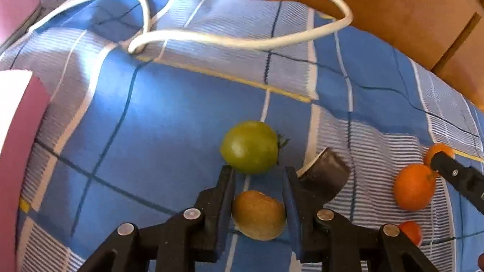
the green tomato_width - 31 millimetres
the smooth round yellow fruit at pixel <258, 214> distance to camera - 95 millimetres
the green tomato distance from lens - 115 millimetres
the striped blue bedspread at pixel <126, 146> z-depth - 123 millimetres
